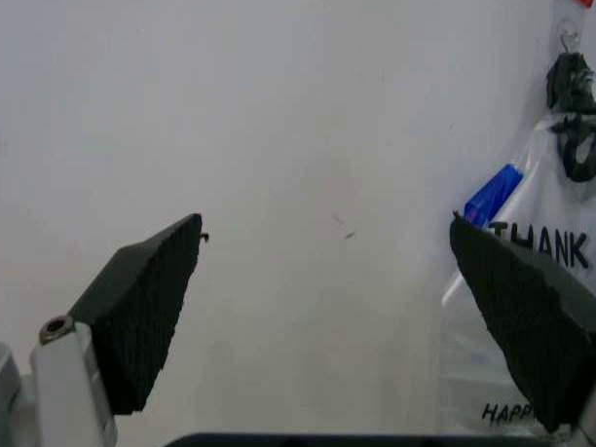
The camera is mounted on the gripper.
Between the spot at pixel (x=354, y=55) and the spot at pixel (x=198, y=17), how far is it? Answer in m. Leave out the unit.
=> 0.165
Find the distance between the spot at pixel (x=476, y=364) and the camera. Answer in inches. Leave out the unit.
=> 13.7
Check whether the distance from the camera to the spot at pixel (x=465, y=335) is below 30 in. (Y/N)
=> Y
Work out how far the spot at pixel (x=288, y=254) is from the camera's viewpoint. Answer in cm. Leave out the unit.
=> 35.2
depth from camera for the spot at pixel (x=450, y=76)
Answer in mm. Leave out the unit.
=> 353
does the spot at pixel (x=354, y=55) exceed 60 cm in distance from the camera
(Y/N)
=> N
